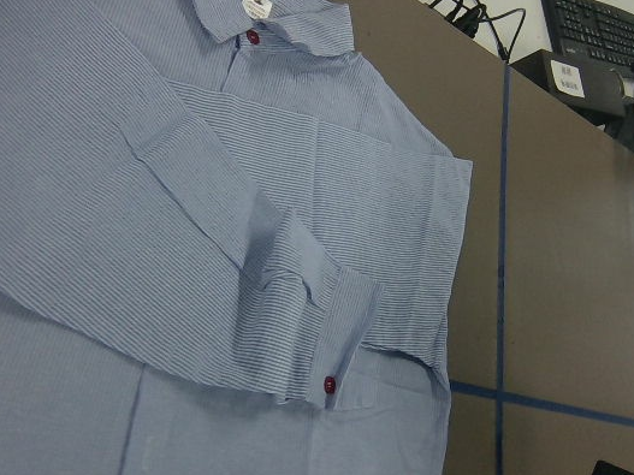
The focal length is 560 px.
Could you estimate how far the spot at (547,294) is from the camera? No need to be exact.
65 cm.
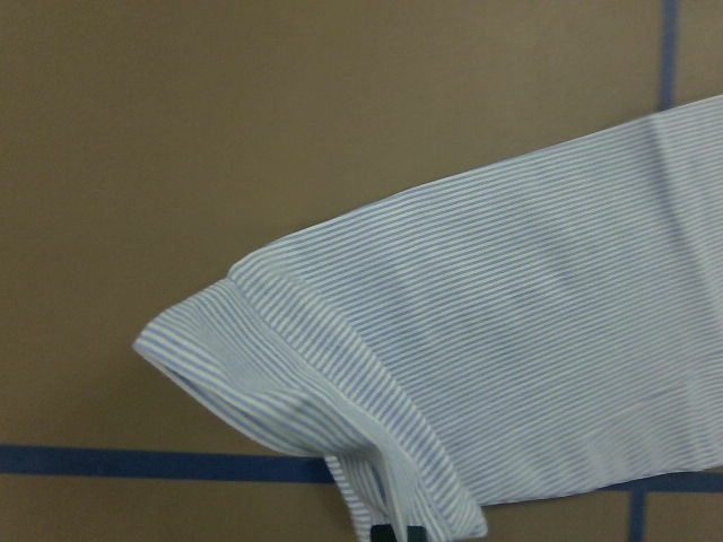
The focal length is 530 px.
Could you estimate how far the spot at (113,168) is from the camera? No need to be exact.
20 cm.
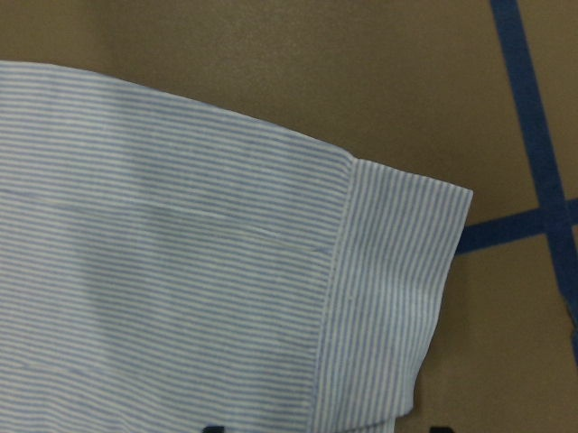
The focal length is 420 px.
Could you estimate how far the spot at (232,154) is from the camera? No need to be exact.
16 cm.
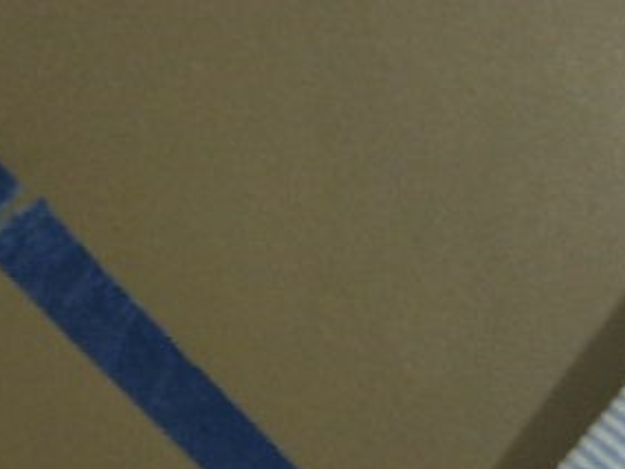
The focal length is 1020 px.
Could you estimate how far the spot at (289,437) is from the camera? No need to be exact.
15 cm.
